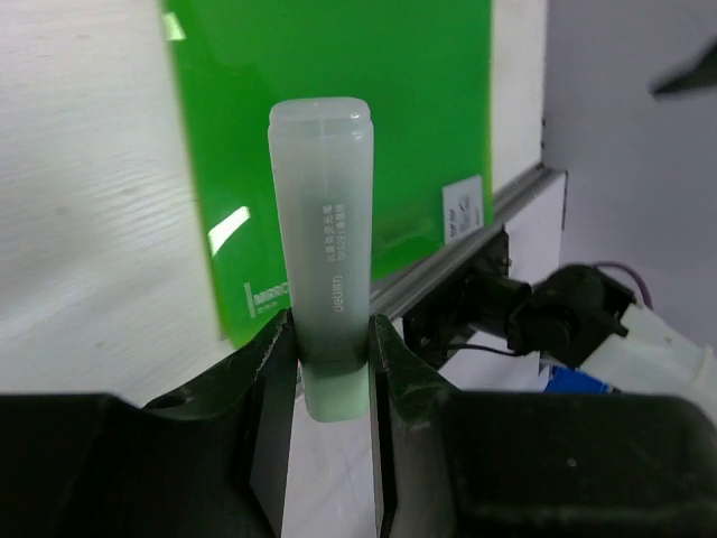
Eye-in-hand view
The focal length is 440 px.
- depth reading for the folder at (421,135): 36 centimetres
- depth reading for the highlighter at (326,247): 11 centimetres
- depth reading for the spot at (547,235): 64 centimetres
